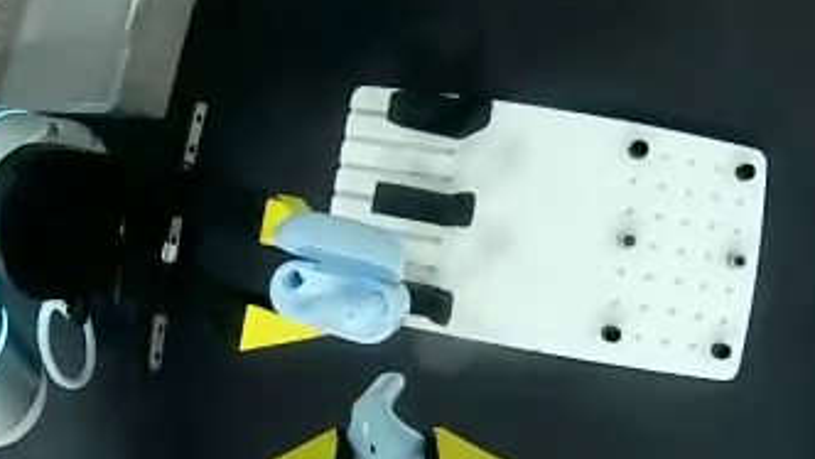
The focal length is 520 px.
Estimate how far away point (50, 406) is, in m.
0.42
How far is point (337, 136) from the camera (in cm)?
36.3
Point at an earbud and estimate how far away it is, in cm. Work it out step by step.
Location: (384, 425)
Endpoints: (346, 437), (403, 422)
Size in the image = sqrt((403 - 346)^2 + (437 - 422)^2) = 59 px
Actual size: about 1.2 cm
Distance from the camera = focal length * actual size / size in the image = 520 * 1.2 / 59 = 10.6 cm
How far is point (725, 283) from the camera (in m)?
0.30
